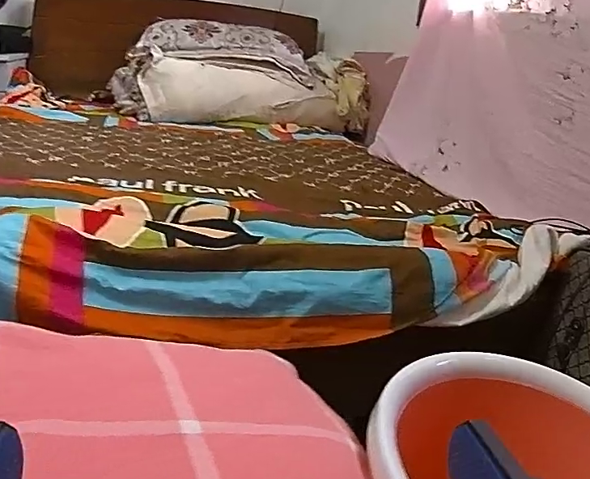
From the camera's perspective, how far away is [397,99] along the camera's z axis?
1744 millimetres

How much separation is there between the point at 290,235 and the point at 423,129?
0.99m

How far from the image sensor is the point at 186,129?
1.68 metres

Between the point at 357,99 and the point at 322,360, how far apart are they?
5.480 ft

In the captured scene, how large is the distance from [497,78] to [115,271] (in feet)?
4.22

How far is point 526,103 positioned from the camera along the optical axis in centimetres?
127.7

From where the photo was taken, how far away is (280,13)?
236.6 centimetres

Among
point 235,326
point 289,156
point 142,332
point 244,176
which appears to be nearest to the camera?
point 142,332

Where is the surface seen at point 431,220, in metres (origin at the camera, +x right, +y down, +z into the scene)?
(0.297, -0.045, 1.054)

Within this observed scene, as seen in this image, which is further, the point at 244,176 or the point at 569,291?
the point at 244,176

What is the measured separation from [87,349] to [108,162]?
97.4 cm

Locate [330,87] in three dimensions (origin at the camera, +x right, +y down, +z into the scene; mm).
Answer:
(165, -658, 2097)

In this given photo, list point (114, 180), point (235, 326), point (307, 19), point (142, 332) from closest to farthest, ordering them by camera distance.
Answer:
point (142, 332) → point (235, 326) → point (114, 180) → point (307, 19)

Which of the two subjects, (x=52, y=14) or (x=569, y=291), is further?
(x=52, y=14)

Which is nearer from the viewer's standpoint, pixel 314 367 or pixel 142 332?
pixel 142 332

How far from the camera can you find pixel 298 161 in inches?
56.94

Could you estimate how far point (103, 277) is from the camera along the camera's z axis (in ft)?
1.74

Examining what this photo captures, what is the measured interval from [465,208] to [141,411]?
3.527 feet

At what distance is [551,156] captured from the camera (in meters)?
1.20

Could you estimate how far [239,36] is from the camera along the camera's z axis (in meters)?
1.96

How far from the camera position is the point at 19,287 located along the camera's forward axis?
0.47 metres

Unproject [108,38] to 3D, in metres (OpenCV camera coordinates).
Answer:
(-0.833, -0.956, 2.068)

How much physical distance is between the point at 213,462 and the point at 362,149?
5.568ft
